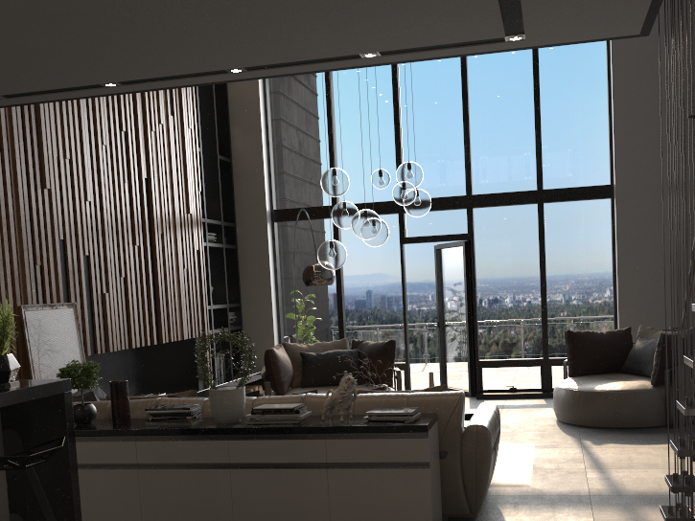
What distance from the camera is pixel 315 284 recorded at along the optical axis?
8.07m

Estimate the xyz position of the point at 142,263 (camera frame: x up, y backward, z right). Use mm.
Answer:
(-39, -8042, -1943)

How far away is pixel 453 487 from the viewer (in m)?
4.84

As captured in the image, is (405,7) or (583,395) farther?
(583,395)

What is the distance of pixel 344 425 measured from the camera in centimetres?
456

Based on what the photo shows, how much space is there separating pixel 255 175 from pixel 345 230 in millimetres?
1341

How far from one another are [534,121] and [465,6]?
22.5 feet

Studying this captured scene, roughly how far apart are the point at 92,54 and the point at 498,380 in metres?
7.34

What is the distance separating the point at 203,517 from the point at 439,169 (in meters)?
6.76

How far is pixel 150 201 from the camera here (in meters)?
8.35

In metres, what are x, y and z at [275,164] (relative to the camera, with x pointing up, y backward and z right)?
(1.24, -11.16, -0.93)

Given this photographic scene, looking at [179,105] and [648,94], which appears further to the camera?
[648,94]

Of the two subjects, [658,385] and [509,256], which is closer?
[658,385]

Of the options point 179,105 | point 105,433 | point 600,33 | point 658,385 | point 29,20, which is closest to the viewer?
point 29,20

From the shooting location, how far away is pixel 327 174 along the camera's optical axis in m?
6.93

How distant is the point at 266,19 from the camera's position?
3830mm

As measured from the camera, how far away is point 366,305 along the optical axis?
10834mm

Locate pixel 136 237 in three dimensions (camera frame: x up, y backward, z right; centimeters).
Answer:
(21, -798, -197)

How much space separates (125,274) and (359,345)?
2.73m

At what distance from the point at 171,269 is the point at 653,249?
17.9 ft

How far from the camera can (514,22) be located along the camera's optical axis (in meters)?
4.06

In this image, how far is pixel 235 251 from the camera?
10.9 metres

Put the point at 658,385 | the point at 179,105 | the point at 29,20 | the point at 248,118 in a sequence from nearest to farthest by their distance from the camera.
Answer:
the point at 29,20 < the point at 658,385 < the point at 179,105 < the point at 248,118
